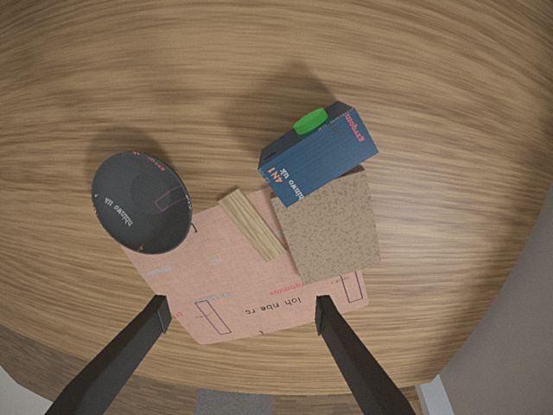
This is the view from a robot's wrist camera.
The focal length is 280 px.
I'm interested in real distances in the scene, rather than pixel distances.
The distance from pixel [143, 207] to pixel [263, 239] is 152 millimeters.
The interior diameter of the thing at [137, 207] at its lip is 121 millimeters.
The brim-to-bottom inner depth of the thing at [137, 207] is 34 millimeters.
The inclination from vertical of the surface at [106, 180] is 43°.
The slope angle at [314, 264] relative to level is 0°.
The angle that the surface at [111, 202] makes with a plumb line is 49°.
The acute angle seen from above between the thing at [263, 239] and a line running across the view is 57°.
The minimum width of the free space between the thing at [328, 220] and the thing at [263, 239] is 6 millimeters.
